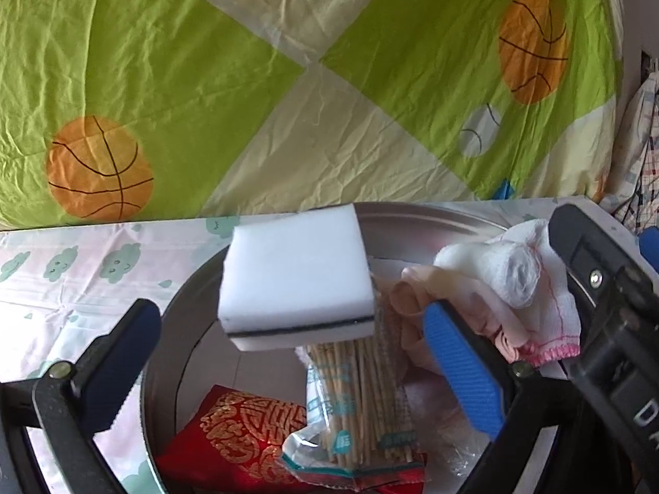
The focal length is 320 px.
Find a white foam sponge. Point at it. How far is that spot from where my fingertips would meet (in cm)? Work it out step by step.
Where the fingertips would meet: at (290, 294), depth: about 13.1 cm
White foam sponge: at (295, 277), depth: about 11.6 cm
Forward = object depth - fingertip depth = 11.6 - 13.1 = -1.5 cm
Right of the fingertips: about 0.2 cm
Down from the fingertips: about -1.0 cm
Straight-line distance = sqrt(forward^2 + right^2 + down^2) = sqrt((-1.5)^2 + 0.2^2 + (-1.0)^2) = 1.8 cm
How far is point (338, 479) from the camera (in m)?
0.094
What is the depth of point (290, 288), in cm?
11.3
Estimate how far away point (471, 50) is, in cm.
28.5
